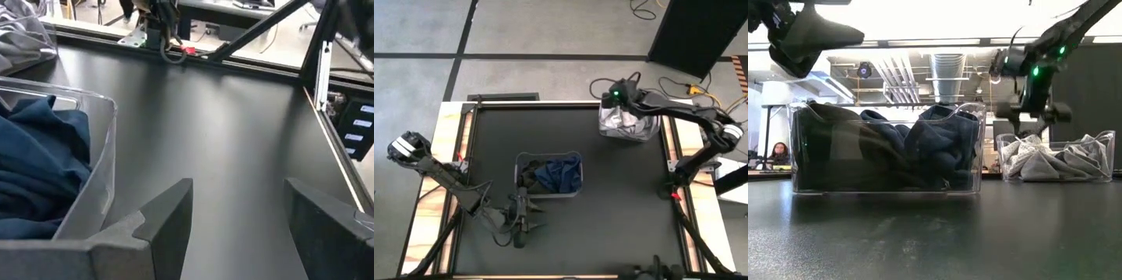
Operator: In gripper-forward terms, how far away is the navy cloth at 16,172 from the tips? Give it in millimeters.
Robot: 62
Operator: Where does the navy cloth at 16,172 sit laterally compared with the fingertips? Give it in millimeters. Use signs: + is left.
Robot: 150
